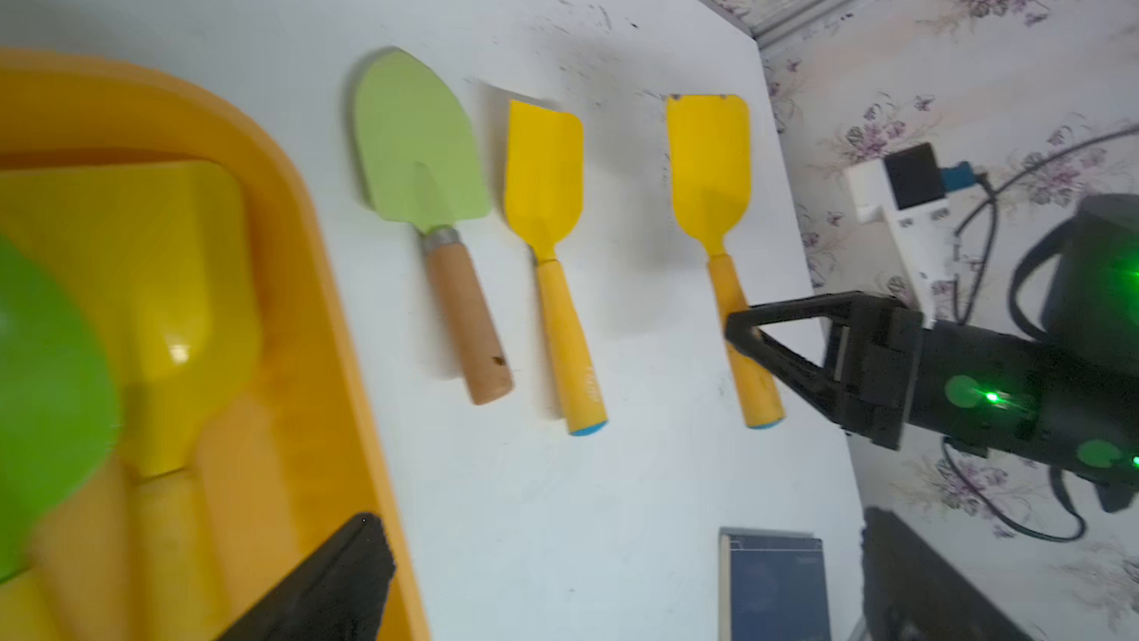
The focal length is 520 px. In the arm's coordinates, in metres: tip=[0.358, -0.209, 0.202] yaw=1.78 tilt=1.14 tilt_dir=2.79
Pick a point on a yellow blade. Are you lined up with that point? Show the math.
Yellow blade: pixel (147, 287)
Spot straight below the gripper: (306, 511)
Error right in the image ≈ -0.066 m
Error up in the image ≈ 0.065 m
Image right, in the arm's axes = (cos(yaw), sin(yaw)) = (cos(1.78), sin(1.78)) = (-0.208, 0.978)
Image up, in the arm's axes = (-sin(yaw), cos(yaw)) = (-0.978, -0.208)
Move = error right × image right + error up × image up = -0.066 × (-0.208, 0.978) + 0.065 × (-0.978, -0.208) = (-0.050, -0.078) m
Target = tip + move = (0.358, -0.209) + (-0.050, -0.078) = (0.308, -0.287) m
Distance to move = √((-0.050)² + (-0.078)²) = 0.093 m
Lined up (within 0.02 m)? 0.093 ≥ 0.02, so no
